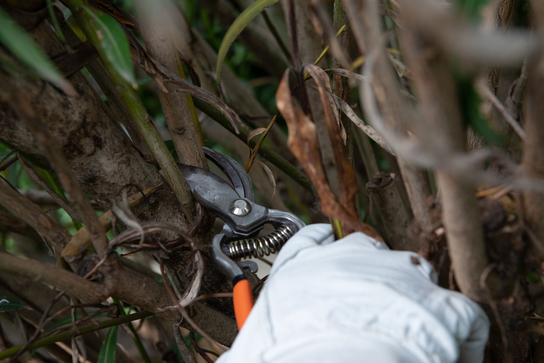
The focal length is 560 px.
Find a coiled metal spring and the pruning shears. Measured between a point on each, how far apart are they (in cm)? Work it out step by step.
Coiled metal spring: at (260, 244), depth ≈ 38.3 cm
Pruning shears: at (238, 224), depth ≈ 39.5 cm
Difference across the image ≈ 2.1 cm
Depth difference = 39.5 - 38.3 = 1.2 cm
Total distance = √(difference across the image² + depth difference²) = √(2.1² + 1.2²) = 2.4 cm
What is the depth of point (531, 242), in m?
0.291
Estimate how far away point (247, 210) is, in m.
0.401
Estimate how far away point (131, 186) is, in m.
0.394
